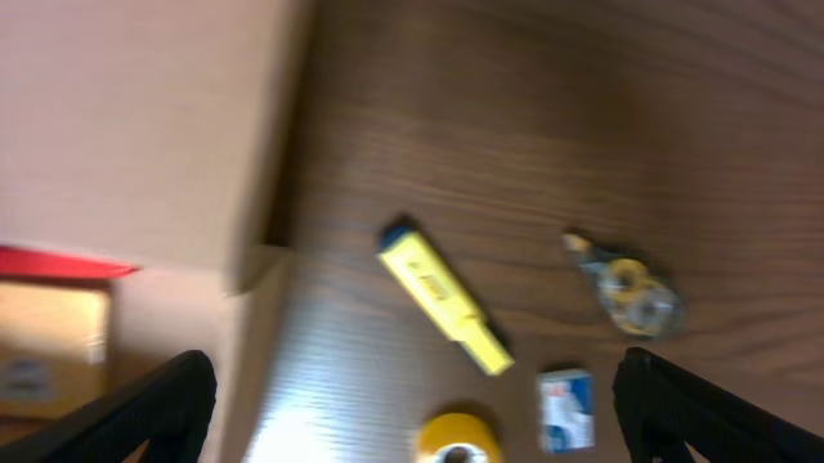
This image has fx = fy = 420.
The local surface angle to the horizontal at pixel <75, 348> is 2°.
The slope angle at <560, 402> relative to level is 4°.
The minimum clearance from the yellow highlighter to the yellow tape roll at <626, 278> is 74mm.
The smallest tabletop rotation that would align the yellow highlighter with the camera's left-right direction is 51°.
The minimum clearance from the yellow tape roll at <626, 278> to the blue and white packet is 50mm.
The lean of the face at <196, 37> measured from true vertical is 85°.
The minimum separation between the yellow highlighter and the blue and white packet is 25mm.
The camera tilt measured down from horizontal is 81°.
